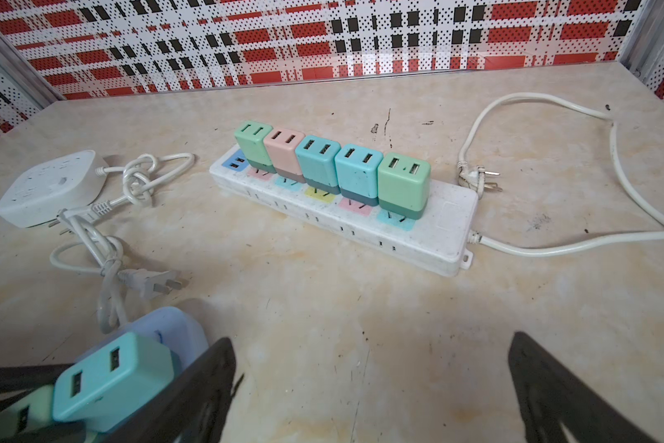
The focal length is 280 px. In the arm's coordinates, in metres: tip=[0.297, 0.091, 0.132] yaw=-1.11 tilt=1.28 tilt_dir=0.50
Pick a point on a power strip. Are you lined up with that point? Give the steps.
Power strip: at (427, 241)
Going straight down, the gripper lands at: (389, 428)
Error right in the image ~ 0.039 m
Error up in the image ~ 0.111 m
Image right, in the arm's axes = (cos(yaw), sin(yaw)) = (cos(-1.11), sin(-1.11)) = (0.445, -0.896)
Image up, in the arm's axes = (-sin(yaw), cos(yaw)) = (0.896, 0.445)
Move = error right * image right + error up * image up = 0.039 * (0.445, -0.896) + 0.111 * (0.896, 0.445) = (0.117, 0.014) m
Target = tip + move = (0.297, 0.091) + (0.117, 0.014) = (0.414, 0.105) m
Distance to move = sqrt(0.117**2 + 0.014**2) = 0.118 m
Lined up (within 0.02 m)? 0.118 >= 0.02, so no
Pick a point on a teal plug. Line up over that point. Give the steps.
Teal plug: at (106, 386)
Going straight down, the gripper lands at: (389, 428)
Error right in the image ~ -0.144 m
Error up in the image ~ 0.006 m
Image right, in the arm's axes = (cos(yaw), sin(yaw)) = (cos(-1.11), sin(-1.11)) = (0.445, -0.896)
Image up, in the arm's axes = (-sin(yaw), cos(yaw)) = (0.896, 0.445)
Move = error right * image right + error up * image up = -0.144 * (0.445, -0.896) + 0.006 * (0.896, 0.445) = (-0.059, 0.132) m
Target = tip + move = (0.297, 0.091) + (-0.059, 0.132) = (0.238, 0.223) m
Distance to move = sqrt((-0.059)**2 + 0.132**2) = 0.145 m
Lined up already (within 0.02 m)? 0.145 >= 0.02, so no
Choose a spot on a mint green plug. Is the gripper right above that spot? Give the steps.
Mint green plug: at (403, 173)
Going straight down, the gripper lands at: (389, 428)
Error right in the image ~ 0.022 m
Error up in the image ~ 0.140 m
Image right, in the arm's axes = (cos(yaw), sin(yaw)) = (cos(-1.11), sin(-1.11)) = (0.445, -0.896)
Image up, in the arm's axes = (-sin(yaw), cos(yaw)) = (0.896, 0.445)
Move = error right * image right + error up * image up = 0.022 * (0.445, -0.896) + 0.140 * (0.896, 0.445) = (0.135, 0.043) m
Target = tip + move = (0.297, 0.091) + (0.135, 0.043) = (0.432, 0.134) m
Distance to move = sqrt(0.135**2 + 0.043**2) = 0.142 m
Lined up (within 0.02 m)? 0.142 >= 0.02, so no
